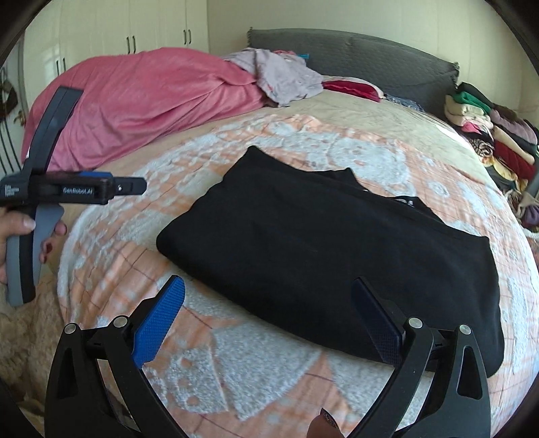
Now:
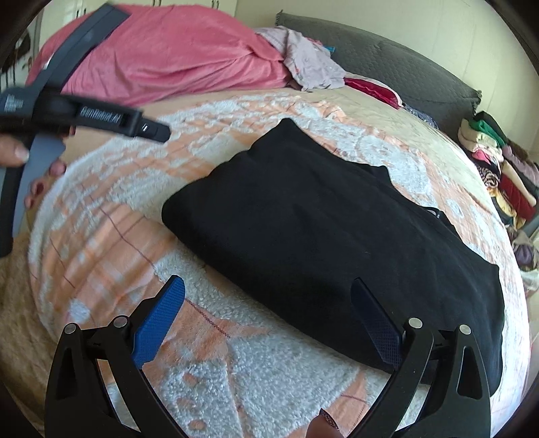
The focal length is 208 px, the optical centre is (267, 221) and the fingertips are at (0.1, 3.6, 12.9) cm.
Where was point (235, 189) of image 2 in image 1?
[207, 218]
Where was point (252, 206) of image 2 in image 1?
[220, 229]
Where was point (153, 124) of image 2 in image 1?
[129, 180]
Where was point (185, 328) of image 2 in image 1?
[180, 325]
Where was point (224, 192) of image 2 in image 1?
[199, 222]
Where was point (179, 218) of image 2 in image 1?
[168, 246]
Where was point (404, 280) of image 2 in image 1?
[360, 271]
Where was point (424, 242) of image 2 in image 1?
[388, 232]
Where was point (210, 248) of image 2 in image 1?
[191, 264]
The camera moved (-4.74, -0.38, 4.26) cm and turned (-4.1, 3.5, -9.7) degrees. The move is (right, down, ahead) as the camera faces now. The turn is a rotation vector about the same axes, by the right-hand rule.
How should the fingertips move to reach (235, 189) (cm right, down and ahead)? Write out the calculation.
Match in image 1: (207, 218)
Lens distortion: small
With the camera's turn undone = (207, 218) rotated by (4.1, -3.5, 9.7) degrees = (195, 191)
Disparity in x = 195 - 235 = -40 px
Pixels from centre = 195 - 267 = -72 px
Depth = (focal length * move right - pixels from centre * move ahead) / disparity = (208 * (-4.74) - (-72) * 4.26) / (-40) = (-985.92 - (-306.72)) / (-40) = -679.2 / (-40) = 17.0 cm
Right of the camera = (x - centre x) * depth / focal length = (235 - 267) * 17.0 / 208 = -2.6 cm
Down from the camera = (y - centre y) * depth / focal length = (189 - 221) * 17.0 / 208 = -2.6 cm
From the fingertips = (right, down, depth) - fingertips = (-2.6, -2.6, 17.0) - (0.1, 3.6, 12.9) = (-2.7, -6.2, 4.1) cm
Between the fingers? no
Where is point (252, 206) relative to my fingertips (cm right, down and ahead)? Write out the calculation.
Match in image 1: (220, 229)
Lens distortion: small
With the camera's turn undone = (220, 229) rotated by (4.1, -3.5, 9.7) degrees = (207, 205)
Disparity in x = 207 - 252 = -45 px
Pixels from centre = 207 - 267 = -60 px
Depth = (focal length * move right - pixels from centre * move ahead) / disparity = (208 * (-4.74) - (-60) * 4.26) / (-45) = (-985.92 - (-255.6)) / (-45) = -730.32 / (-45) = 16.2 cm
Right of the camera = (x - centre x) * depth / focal length = (252 - 267) * 16.2 / 208 = -1.2 cm
Down from the camera = (y - centre y) * depth / focal length = (206 - 221) * 16.2 / 208 = -1.2 cm
From the fingertips = (right, down, depth) - fingertips = (-1.2, -1.2, 16.2) - (0.1, 3.6, 12.9) = (-1.3, -4.8, 3.3) cm
Between the fingers? no
